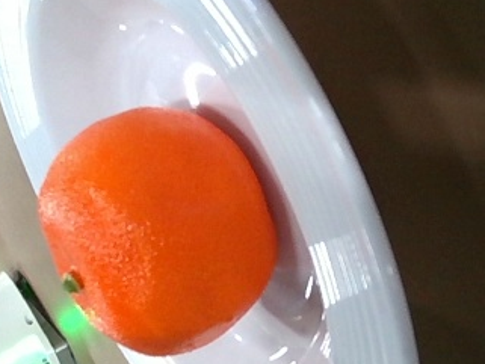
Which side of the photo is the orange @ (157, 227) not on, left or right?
Right
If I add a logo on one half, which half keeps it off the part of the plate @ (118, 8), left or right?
Right
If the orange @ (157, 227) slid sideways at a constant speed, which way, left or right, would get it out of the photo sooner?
Left
